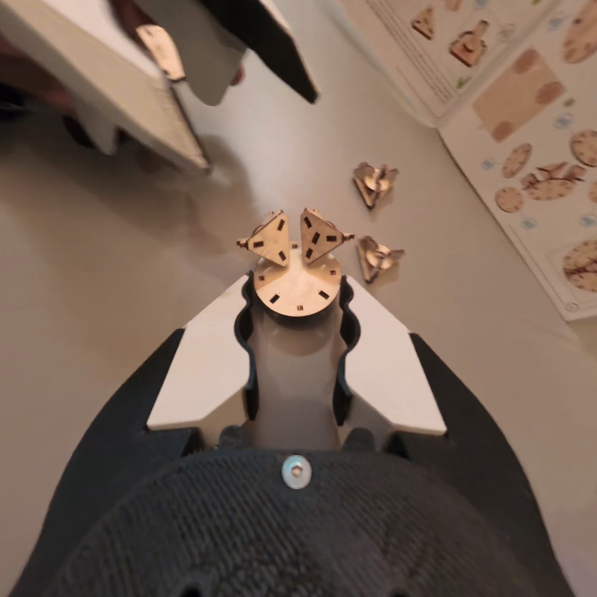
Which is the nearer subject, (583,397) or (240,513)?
(240,513)

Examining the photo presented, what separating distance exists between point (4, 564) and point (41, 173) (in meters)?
0.221

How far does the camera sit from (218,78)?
13.2 cm

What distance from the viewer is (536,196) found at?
17.4cm

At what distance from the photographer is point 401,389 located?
2.78 inches

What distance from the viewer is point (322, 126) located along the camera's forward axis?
0.652 ft

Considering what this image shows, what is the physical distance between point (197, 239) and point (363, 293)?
11.8cm

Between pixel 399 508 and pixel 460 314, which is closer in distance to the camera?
pixel 399 508

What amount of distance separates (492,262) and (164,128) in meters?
0.219

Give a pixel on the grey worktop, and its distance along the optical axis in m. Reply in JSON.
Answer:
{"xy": [97, 258], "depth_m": 0.159}

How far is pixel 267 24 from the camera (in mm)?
103

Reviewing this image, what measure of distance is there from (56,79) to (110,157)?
5.1 cm

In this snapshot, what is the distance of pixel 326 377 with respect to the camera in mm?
159

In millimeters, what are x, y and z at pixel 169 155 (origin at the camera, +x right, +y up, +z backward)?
(-41, 46, -80)

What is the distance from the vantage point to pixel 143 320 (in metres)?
0.155

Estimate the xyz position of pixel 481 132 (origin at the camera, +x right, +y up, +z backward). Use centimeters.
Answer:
(13.5, 12.2, -18.5)

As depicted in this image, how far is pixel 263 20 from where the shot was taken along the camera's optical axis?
0.103 metres

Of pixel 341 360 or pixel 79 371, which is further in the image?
pixel 79 371
